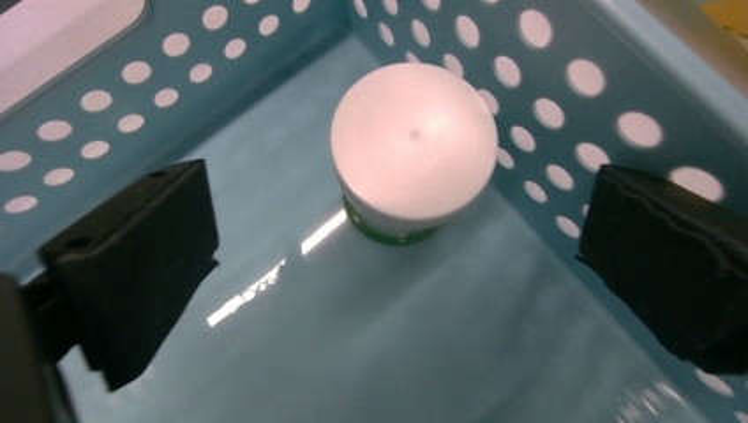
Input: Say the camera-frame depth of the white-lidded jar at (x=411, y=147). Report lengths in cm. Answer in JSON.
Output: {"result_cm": 9.0}
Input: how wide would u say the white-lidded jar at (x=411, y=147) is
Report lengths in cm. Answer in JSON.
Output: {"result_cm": 3.9}
